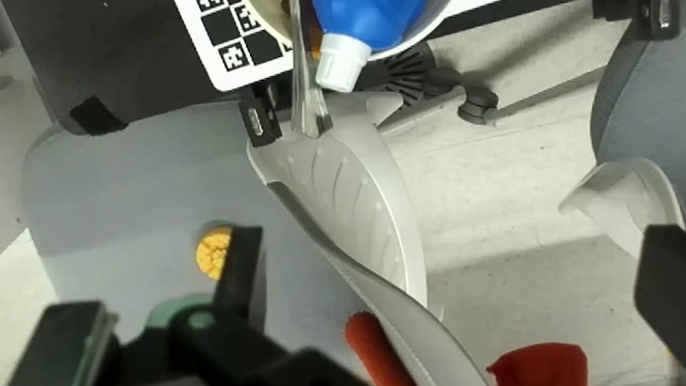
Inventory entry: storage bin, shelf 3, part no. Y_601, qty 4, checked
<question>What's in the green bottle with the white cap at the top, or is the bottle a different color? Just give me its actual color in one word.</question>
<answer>Blue</answer>
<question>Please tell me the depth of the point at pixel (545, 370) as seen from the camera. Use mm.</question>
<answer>574 millimeters</answer>
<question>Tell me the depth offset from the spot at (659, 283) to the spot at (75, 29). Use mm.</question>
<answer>417 millimeters</answer>
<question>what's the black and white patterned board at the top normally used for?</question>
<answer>Camera calibration or pose tracking</answer>
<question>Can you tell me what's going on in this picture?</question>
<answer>A wrist or gripper camera looks down past dark gripper fingers at grey chairs, a light floor, a few red and orange items, and the edge of a dark surface holding a bowl and a printed marker board.</answer>
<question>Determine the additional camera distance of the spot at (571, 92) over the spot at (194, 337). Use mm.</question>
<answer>1137 millimeters</answer>
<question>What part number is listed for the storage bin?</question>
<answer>The storage bin's part number is Y_601.</answer>
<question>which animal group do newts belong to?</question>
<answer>Amphibians</answer>
